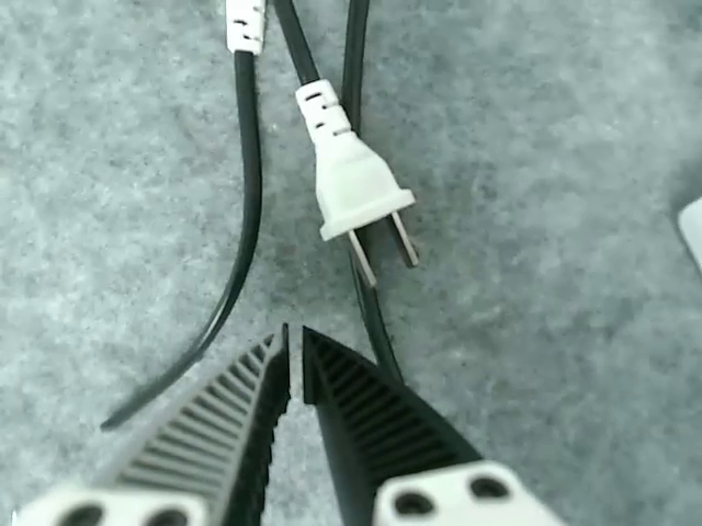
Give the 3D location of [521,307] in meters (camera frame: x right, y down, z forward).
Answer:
(0.043, 0.012, 0.117)

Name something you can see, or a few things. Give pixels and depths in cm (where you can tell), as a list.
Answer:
- loose plug (353,186): 10.6 cm
- curved cord (248,196)

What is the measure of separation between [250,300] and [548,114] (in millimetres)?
82

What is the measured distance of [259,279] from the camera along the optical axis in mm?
122

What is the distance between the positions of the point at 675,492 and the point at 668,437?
0.01 meters

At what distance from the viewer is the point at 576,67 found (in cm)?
11.0

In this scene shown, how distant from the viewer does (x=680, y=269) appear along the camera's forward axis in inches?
4.49

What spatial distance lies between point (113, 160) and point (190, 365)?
0.177 feet

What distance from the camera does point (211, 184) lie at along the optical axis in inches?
4.77

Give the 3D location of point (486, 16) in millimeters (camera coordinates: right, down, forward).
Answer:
(32, -53, 111)

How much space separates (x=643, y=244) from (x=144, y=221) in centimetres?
11.8

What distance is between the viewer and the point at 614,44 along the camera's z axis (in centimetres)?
10.9

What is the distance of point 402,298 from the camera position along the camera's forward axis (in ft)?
0.39

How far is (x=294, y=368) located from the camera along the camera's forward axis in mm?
125

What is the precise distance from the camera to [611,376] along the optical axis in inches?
4.57
